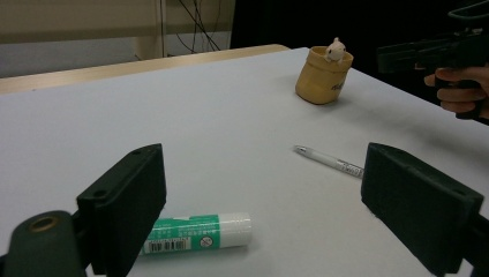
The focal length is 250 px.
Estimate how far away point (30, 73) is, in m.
1.630
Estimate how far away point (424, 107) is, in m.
0.483
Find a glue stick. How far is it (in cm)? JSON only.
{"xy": [194, 233], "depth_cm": 18.6}
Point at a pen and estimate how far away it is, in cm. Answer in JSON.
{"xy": [308, 152], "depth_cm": 30.7}
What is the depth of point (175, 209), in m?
0.225
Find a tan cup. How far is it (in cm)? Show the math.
Pixel: (323, 73)
Edge pixels: (304, 67), (342, 82)
Apparent size = sqrt((342 - 304)^2 + (82 - 67)^2) = 41 px
Physical size ≈ 6.7 cm
Depth = focal length * physical size / apparent size = 250 * 6.7 / 41 = 40.9 cm
